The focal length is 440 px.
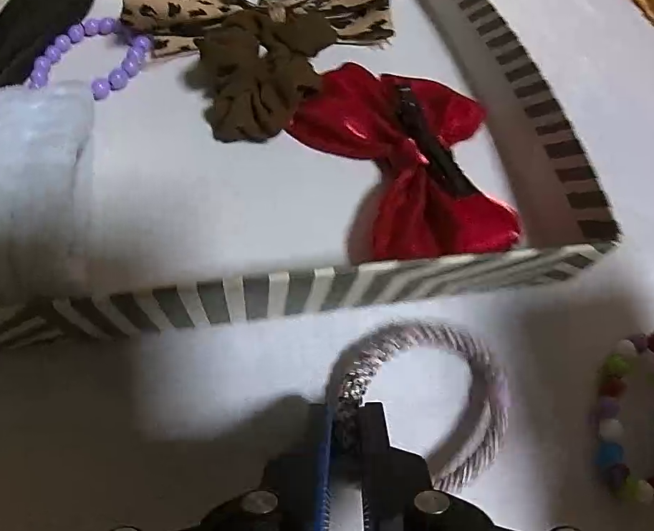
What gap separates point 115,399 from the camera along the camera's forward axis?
0.119 metres

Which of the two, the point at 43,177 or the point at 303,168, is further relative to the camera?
the point at 303,168

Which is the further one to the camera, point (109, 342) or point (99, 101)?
point (99, 101)

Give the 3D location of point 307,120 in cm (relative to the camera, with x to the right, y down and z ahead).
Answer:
(-0.8, -5.7, 16.6)

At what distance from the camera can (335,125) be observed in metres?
0.164

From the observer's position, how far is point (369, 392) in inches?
5.18

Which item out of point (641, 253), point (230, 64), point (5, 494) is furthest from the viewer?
point (641, 253)

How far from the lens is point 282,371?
13.1cm

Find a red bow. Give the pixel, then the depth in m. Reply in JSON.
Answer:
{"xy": [420, 166], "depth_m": 0.153}

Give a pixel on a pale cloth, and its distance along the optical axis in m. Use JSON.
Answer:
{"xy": [26, 180], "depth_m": 0.109}

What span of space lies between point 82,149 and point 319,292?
95 mm

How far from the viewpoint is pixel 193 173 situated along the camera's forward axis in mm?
157

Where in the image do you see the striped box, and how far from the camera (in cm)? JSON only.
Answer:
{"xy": [241, 302], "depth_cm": 11.6}

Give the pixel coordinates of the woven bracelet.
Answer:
(481, 396)

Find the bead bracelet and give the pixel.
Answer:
(609, 446)

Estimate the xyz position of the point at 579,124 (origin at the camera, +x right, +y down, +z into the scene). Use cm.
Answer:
(14.3, -8.5, 21.4)

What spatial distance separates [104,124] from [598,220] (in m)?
0.198

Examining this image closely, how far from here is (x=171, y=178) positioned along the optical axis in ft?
0.509

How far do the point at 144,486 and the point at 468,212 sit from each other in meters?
0.135

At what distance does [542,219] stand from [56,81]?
0.231 m

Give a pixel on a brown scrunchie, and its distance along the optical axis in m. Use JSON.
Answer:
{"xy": [255, 80], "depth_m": 0.159}

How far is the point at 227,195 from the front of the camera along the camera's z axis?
0.509ft

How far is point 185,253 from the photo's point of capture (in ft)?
0.470
